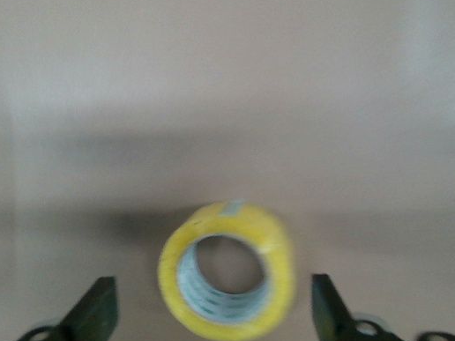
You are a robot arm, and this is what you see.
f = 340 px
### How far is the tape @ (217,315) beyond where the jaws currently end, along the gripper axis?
Approximately 11.8 centimeters

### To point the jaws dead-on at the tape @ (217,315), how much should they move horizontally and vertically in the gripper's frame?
0.6 centimeters left and 9.0 centimeters down

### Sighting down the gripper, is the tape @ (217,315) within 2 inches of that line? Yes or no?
No

